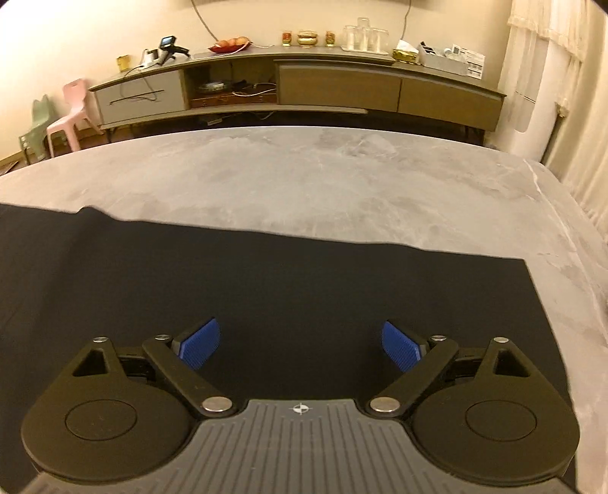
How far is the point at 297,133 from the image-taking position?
339mm

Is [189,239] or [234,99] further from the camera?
[234,99]

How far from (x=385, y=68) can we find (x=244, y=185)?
1171mm

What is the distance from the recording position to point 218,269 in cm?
18.8

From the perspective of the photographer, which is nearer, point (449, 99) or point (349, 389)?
point (349, 389)

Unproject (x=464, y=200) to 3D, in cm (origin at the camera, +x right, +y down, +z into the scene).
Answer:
(16.3, -5.6, 25.2)

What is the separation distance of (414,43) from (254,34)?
0.88 m

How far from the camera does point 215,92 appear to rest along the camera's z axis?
4.091ft

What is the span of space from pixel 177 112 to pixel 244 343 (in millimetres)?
1450

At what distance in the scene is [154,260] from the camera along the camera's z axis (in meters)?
0.19

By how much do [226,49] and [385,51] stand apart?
804 millimetres

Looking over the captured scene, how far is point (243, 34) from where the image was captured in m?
1.19

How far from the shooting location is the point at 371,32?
3.421ft

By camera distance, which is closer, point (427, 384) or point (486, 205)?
point (427, 384)

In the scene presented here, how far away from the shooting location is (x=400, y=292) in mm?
176

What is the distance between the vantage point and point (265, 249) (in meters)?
0.20

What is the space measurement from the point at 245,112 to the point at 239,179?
132.1 cm

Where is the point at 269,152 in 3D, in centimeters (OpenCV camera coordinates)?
(-3.9, -11.7, 30.9)

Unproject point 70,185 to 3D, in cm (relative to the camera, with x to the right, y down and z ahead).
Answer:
(-33.1, -9.9, 29.7)

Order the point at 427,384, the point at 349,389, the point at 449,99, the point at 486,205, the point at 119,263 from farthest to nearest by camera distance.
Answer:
the point at 449,99 > the point at 486,205 > the point at 119,263 > the point at 349,389 > the point at 427,384

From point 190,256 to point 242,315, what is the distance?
0.06 meters

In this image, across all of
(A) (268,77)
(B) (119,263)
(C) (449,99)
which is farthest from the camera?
(A) (268,77)

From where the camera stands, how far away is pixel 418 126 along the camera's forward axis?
1285 millimetres
